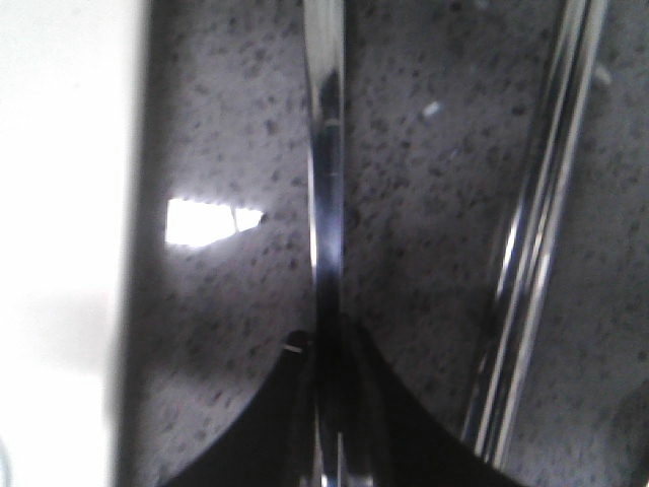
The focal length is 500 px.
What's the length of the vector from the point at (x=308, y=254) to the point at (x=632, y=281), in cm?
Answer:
8.1 cm.
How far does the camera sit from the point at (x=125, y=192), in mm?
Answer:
116 mm.
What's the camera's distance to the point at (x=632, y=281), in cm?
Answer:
12.5 cm.
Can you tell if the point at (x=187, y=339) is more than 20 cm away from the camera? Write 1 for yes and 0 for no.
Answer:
0
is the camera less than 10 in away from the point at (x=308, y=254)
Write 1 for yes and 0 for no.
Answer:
1
